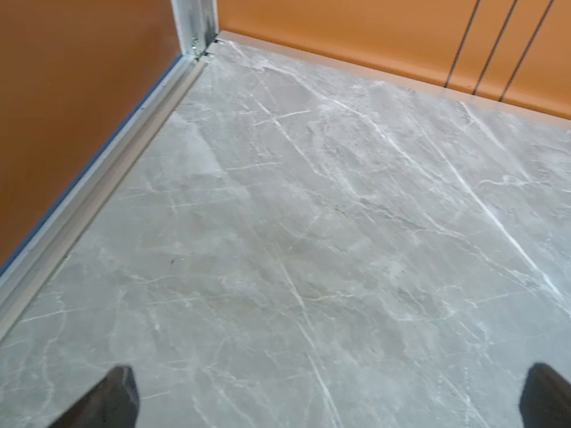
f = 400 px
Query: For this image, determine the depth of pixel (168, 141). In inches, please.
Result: 15.8 in.
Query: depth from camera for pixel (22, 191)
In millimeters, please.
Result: 369 mm.
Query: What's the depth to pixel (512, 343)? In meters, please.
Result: 0.296 m.
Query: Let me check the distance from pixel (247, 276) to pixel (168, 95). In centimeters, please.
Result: 24.2 cm.
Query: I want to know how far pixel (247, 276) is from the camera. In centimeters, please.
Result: 32.6 cm.
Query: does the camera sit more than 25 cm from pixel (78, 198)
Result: Yes.
